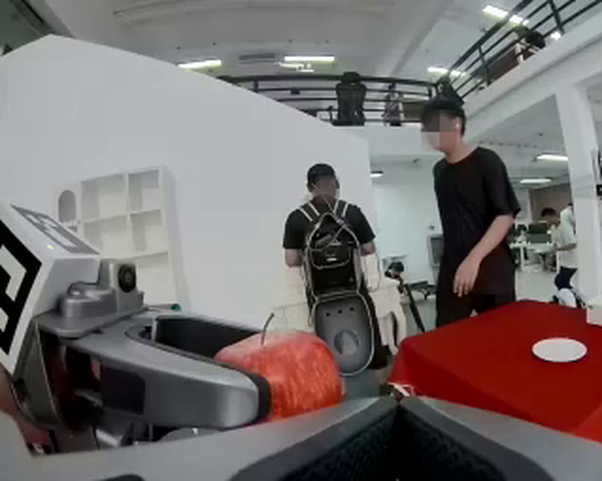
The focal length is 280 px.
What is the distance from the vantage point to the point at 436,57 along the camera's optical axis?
19.681 ft

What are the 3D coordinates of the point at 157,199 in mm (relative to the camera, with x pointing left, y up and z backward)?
(1155, 332, -2358)

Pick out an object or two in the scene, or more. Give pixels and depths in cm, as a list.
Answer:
- apple (289, 372): 14.0 cm

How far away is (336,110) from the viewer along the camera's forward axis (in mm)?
4533

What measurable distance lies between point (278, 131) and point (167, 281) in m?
1.527

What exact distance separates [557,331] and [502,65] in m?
3.874

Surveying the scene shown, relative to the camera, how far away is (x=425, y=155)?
4154 mm

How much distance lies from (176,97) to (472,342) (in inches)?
113.55

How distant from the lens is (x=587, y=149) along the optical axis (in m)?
1.634

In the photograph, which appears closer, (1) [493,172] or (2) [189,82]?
(1) [493,172]

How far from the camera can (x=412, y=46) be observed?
5.118 m

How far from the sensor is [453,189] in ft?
4.163

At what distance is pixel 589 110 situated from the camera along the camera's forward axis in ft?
5.433

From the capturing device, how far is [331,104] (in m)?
4.665

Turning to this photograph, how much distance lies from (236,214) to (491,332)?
2.111 m

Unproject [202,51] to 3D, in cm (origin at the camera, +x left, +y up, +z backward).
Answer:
(265.0, 452.4, -668.8)

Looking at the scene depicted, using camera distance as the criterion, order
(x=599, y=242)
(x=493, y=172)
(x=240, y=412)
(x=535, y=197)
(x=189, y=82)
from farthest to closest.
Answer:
(x=535, y=197) > (x=189, y=82) > (x=599, y=242) > (x=493, y=172) > (x=240, y=412)

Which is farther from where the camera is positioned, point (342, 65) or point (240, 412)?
point (342, 65)
